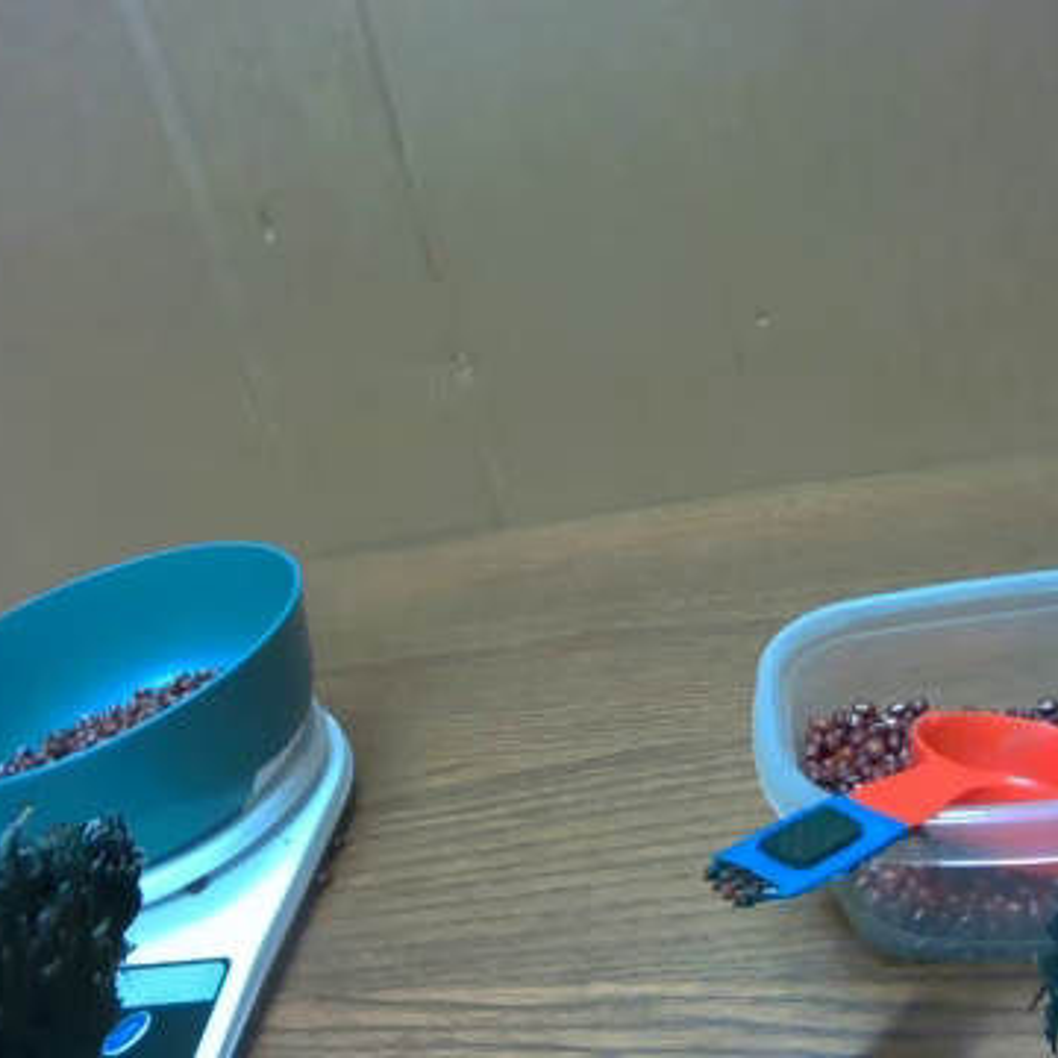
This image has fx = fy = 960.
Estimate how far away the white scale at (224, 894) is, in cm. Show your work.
True size ≈ 5.2 cm
Edge pixels: (170, 859), (295, 918)
Size in the image = sqrt((295 - 170)^2 + (918 - 859)^2) = 138 px
Distance from the camera = focal length * true size / size in the image = 960 * 5.2 / 138 = 36.2 cm
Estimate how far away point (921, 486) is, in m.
0.58
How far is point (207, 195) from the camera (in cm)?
58.6
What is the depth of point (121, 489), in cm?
68.5
